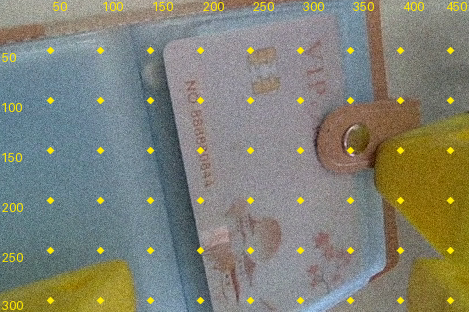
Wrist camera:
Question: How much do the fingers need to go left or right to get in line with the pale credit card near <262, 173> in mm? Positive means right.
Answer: -2

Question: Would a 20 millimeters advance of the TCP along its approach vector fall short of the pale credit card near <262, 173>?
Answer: yes

